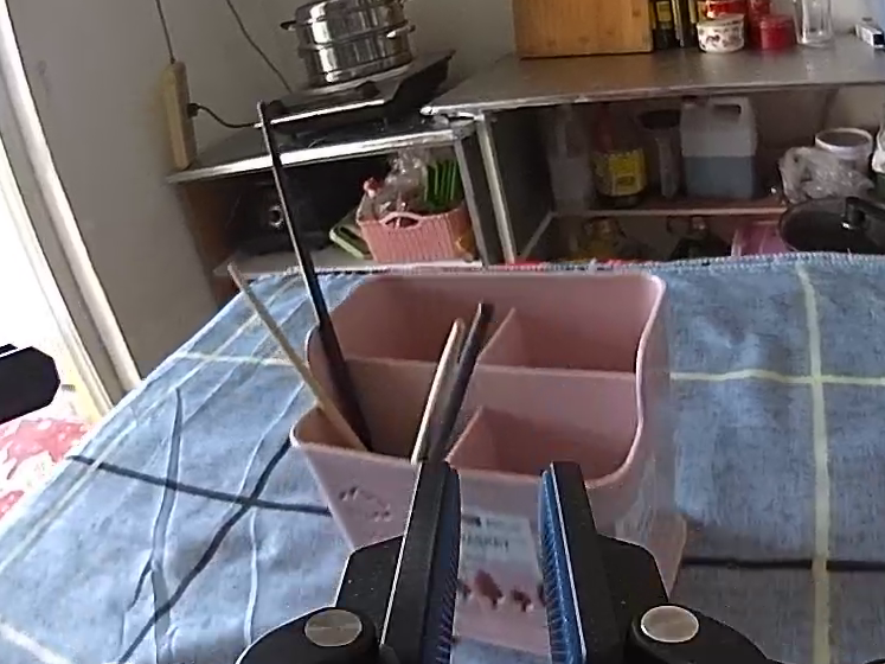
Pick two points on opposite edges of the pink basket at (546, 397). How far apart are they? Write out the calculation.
True size ≈ 17.1 cm
Edge pixels: (478, 270), (497, 642)
Size in the image = sqrt((497 - 478)^2 + (642 - 270)^2) = 372 px
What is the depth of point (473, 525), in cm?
27.4
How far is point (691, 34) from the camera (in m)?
1.44
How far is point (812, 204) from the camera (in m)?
1.34
